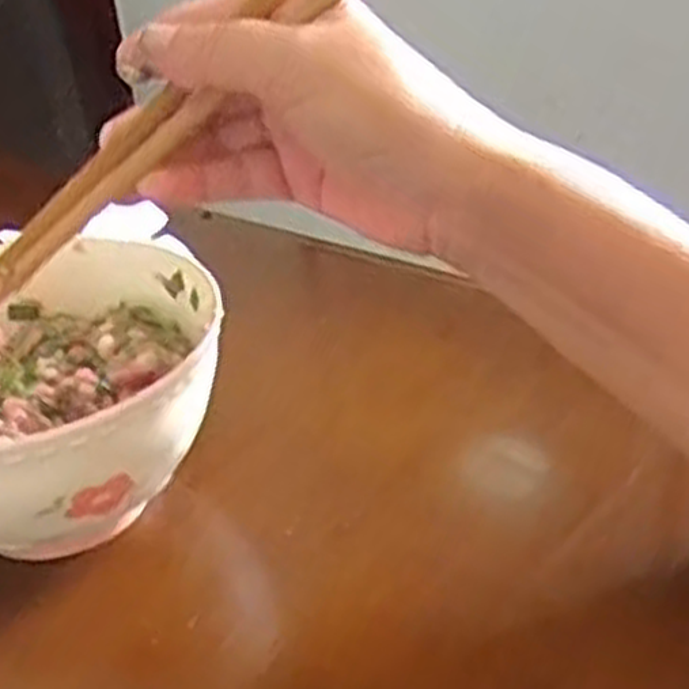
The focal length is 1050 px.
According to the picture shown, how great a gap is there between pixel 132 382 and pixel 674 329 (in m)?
0.199

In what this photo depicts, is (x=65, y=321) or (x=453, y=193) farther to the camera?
(x=65, y=321)

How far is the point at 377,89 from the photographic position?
0.319 m

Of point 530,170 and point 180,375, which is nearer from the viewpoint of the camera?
point 530,170

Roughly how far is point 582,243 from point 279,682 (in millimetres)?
174

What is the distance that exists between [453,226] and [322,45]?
0.226 feet

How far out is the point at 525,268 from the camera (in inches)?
13.28

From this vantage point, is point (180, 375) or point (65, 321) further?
point (65, 321)

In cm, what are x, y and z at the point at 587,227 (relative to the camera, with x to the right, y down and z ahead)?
(7.6, -3.6, 32.3)

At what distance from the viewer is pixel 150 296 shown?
44.0cm

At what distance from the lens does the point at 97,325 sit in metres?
0.447

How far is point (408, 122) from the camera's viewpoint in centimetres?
32.1

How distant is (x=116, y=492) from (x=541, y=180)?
0.178 meters

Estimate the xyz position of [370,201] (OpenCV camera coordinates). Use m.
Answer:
(0.009, -0.047, 0.347)

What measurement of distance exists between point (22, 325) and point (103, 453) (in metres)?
0.124

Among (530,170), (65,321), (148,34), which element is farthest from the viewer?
(65,321)

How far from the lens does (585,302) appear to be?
1.100 feet

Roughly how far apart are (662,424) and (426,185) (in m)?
0.113

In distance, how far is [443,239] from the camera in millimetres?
342

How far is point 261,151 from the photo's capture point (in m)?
0.378

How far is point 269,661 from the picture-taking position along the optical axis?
356 mm

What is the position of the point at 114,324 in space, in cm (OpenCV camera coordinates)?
(-9.4, -0.8, 43.6)

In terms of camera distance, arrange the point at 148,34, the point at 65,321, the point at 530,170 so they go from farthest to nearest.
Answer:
the point at 65,321
the point at 148,34
the point at 530,170
